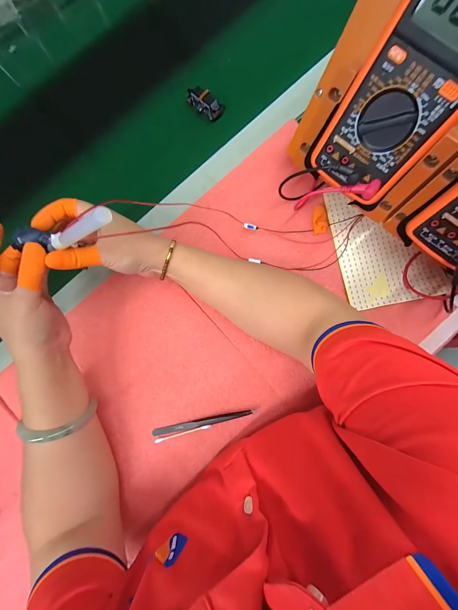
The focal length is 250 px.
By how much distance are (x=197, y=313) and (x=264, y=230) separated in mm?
142

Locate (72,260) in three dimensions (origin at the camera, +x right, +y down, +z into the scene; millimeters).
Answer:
(-147, -42, 233)

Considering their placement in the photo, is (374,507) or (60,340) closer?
(374,507)

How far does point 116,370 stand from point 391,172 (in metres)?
0.378

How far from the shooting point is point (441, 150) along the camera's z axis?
0.212 m

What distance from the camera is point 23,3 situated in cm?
35.7

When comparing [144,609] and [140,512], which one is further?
[140,512]

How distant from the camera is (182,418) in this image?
0.318 metres

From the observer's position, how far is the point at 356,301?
0.318 m

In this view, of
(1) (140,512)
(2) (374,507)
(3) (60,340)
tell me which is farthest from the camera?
(1) (140,512)

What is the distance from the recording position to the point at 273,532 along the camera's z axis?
0.587 feet

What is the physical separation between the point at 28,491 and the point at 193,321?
24.4 centimetres

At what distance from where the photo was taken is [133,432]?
317 mm

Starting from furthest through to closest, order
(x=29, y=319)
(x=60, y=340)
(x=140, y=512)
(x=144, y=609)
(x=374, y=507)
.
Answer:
(x=140, y=512), (x=60, y=340), (x=29, y=319), (x=144, y=609), (x=374, y=507)

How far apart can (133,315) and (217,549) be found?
0.828ft

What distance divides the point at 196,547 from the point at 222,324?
0.213 m

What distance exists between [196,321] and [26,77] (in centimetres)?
53.7

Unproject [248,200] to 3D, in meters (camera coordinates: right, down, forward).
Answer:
(0.027, -0.143, 0.340)

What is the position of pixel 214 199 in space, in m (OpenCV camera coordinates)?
(-0.019, -0.143, 0.336)

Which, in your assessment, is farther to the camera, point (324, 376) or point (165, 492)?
point (165, 492)

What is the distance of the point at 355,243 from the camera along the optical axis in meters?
0.327

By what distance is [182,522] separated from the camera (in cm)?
23.1

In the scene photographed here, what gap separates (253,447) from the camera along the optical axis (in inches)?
9.89
